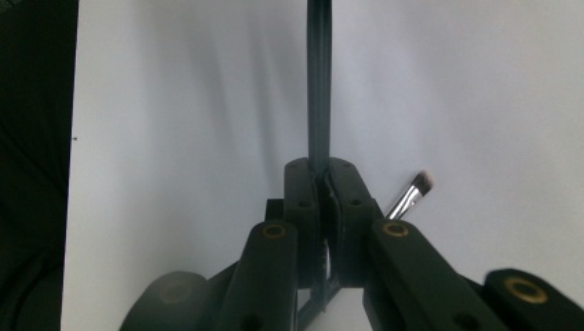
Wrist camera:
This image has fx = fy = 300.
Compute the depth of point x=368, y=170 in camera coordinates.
16.1 cm
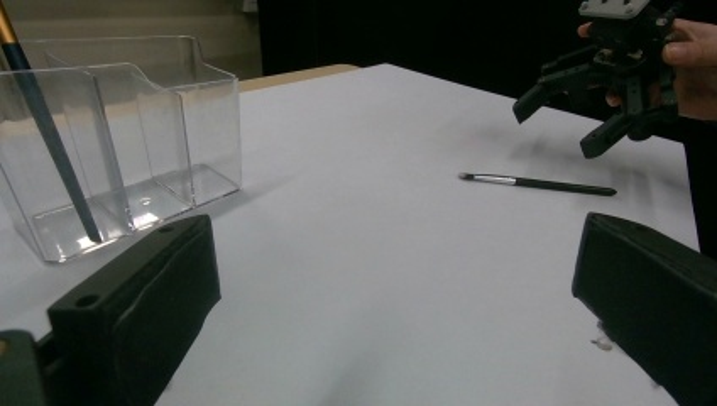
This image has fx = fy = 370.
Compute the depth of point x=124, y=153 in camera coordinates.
20.0 cm
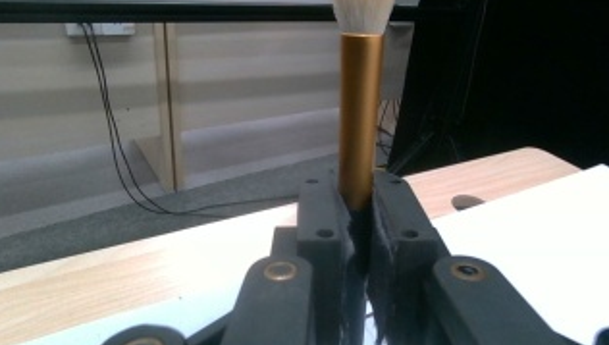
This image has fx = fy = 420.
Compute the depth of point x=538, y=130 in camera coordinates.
135.2 cm
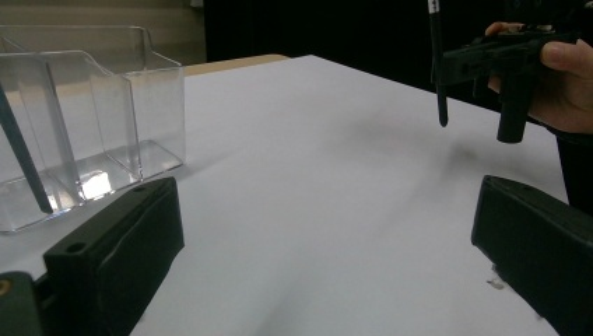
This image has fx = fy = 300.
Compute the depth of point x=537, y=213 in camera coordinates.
6.5 cm
